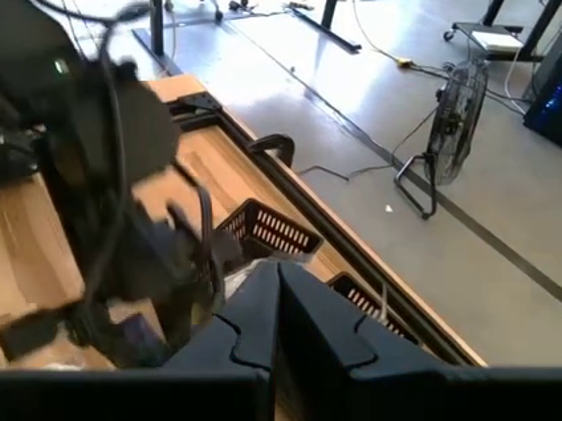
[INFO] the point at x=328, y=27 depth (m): 3.29
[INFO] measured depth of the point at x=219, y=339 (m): 0.07
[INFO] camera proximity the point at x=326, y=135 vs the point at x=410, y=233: point at x=410, y=233
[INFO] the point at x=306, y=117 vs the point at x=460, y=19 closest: point at x=306, y=117
